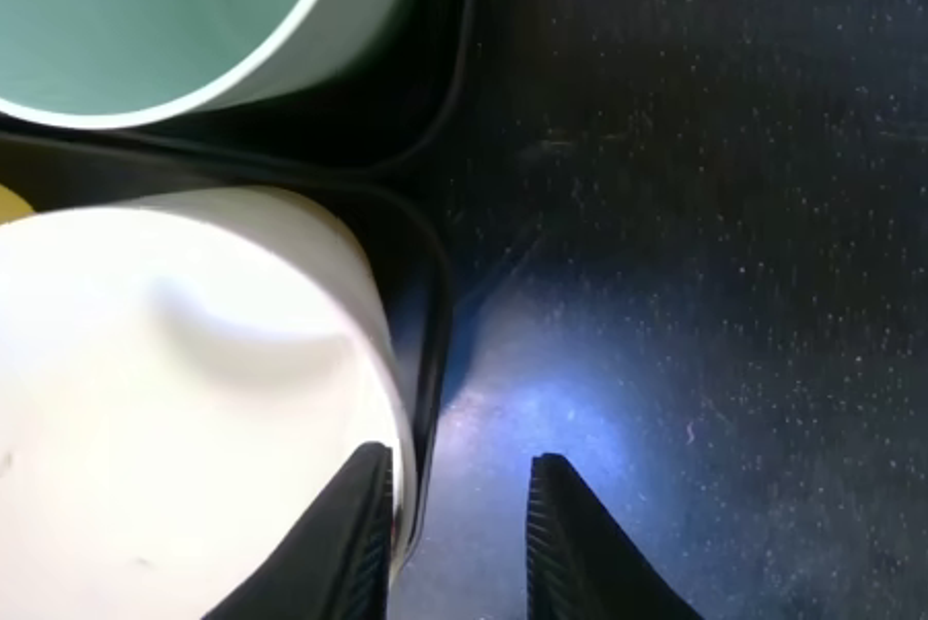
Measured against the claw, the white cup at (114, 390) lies left.
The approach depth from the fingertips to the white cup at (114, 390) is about 0.02 m.
